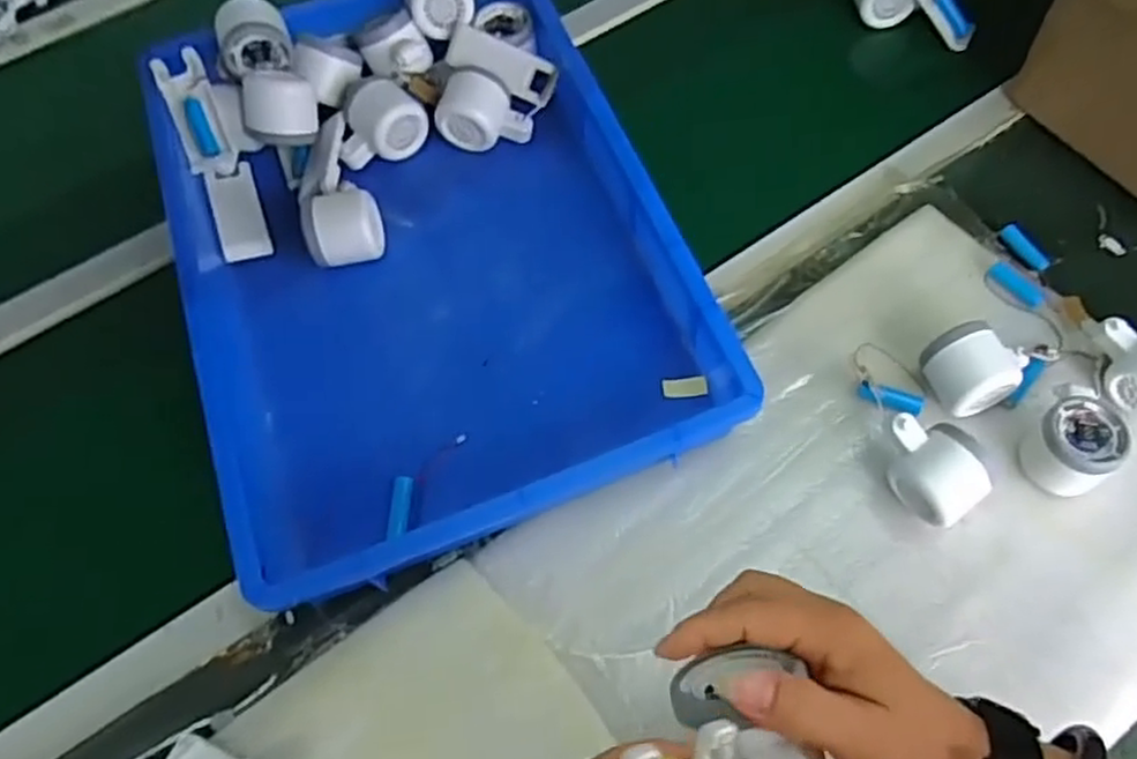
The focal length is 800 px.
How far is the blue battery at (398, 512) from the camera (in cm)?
59.1
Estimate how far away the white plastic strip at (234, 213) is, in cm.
71.7
